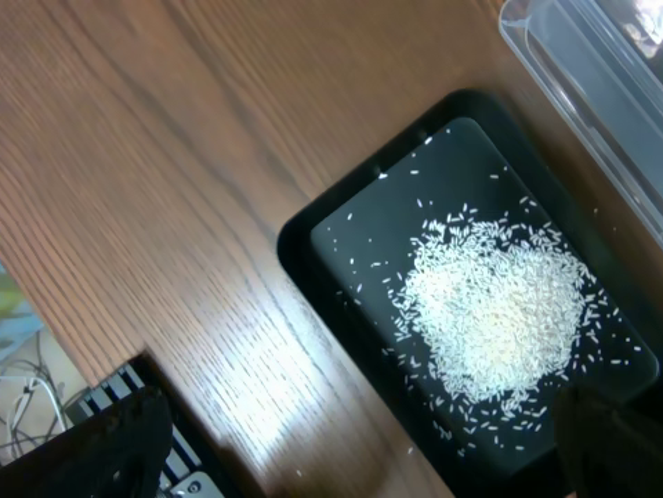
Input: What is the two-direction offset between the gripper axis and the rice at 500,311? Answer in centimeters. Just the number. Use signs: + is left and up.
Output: [-11.0, -12.2]
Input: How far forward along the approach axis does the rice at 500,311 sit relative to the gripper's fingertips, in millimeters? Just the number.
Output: 218
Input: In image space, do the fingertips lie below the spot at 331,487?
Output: no
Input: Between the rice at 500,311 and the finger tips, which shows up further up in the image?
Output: the rice at 500,311
